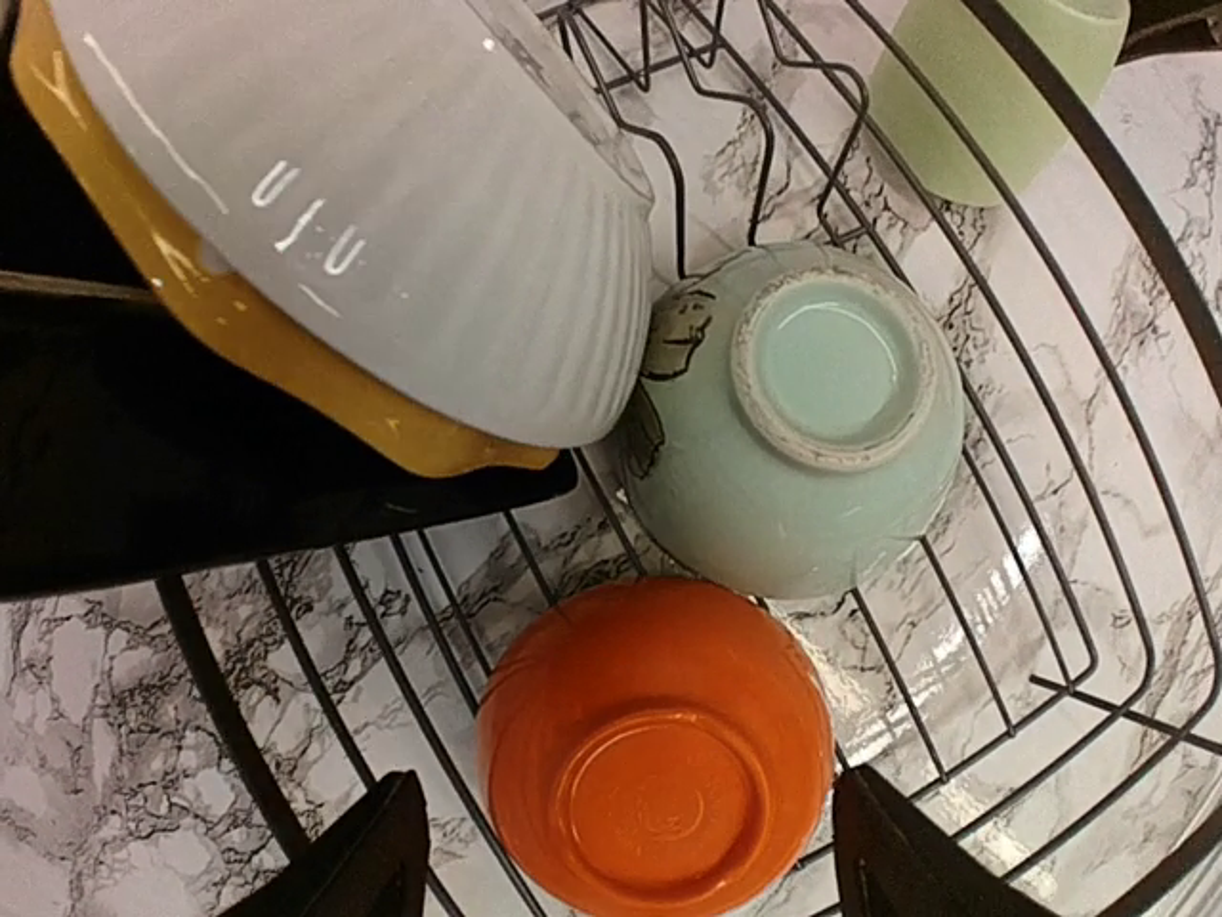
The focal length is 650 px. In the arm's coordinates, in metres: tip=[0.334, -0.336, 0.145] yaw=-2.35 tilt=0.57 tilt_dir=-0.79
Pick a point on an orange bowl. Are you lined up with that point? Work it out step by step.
Orange bowl: pixel (655, 725)
Where the gripper would land: (629, 729)
Error right in the image: about 0.006 m
Error up in the image: about 0.001 m
Image right, in the arm's axes = (cos(yaw), sin(yaw)) = (cos(-2.35), sin(-2.35)) = (-0.703, -0.711)
Image up, in the arm's axes = (-sin(yaw), cos(yaw)) = (0.711, -0.703)
Move = error right * image right + error up * image up = 0.006 * (-0.703, -0.711) + 0.001 * (0.711, -0.703) = (-0.004, -0.005) m
Target = tip + move = (0.334, -0.336) + (-0.004, -0.005) = (0.330, -0.341) m
Length of the move = sqrt((-0.004)^2 + (-0.005)^2) = 0.006 m
Lined up (within 0.02 m)? 0.006 < 0.02, so yes
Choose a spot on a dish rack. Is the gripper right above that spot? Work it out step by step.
Dish rack: pixel (680, 39)
Where the gripper would land: (629, 729)
Error right in the image: about 0.029 m
Error up in the image: about 0.271 m
Image right, in the arm's axes = (cos(yaw), sin(yaw)) = (cos(-2.35), sin(-2.35)) = (-0.703, -0.711)
Image up, in the arm's axes = (-sin(yaw), cos(yaw)) = (0.711, -0.703)
Move = error right * image right + error up * image up = 0.029 * (-0.703, -0.711) + 0.271 * (0.711, -0.703) = (0.172, -0.211) m
Target = tip + move = (0.334, -0.336) + (0.172, -0.211) = (0.506, -0.547) m
Length of the move = sqrt(0.172^2 + (-0.211)^2) = 0.272 m
Lined up (within 0.02 m)? 0.272 >= 0.02, so no
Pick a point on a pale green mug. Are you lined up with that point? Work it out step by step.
Pale green mug: pixel (951, 48)
Where the gripper would land: (629, 729)
Error right in the image: about 0.114 m
Error up in the image: about 0.202 m
Image right, in the arm's axes = (cos(yaw), sin(yaw)) = (cos(-2.35), sin(-2.35)) = (-0.703, -0.711)
Image up, in the arm's axes = (-sin(yaw), cos(yaw)) = (0.711, -0.703)
Move = error right * image right + error up * image up = 0.114 * (-0.703, -0.711) + 0.202 * (0.711, -0.703) = (0.063, -0.223) m
Target = tip + move = (0.334, -0.336) + (0.063, -0.223) = (0.397, -0.559) m
Length of the move = sqrt(0.063^2 + (-0.223)^2) = 0.232 m
Lined up (within 0.02 m)? 0.232 >= 0.02, so no
